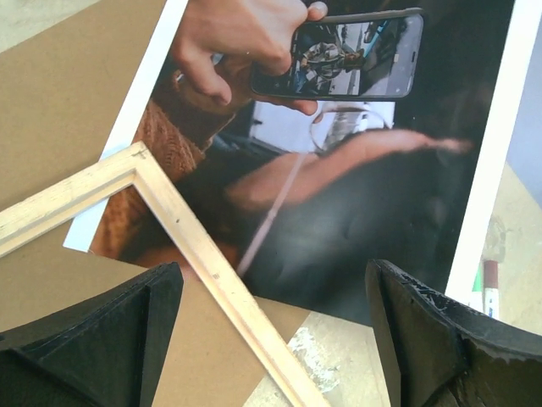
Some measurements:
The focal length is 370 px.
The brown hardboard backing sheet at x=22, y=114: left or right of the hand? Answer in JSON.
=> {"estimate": "left"}
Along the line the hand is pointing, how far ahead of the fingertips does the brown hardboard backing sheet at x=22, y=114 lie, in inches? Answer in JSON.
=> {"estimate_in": 5.5}
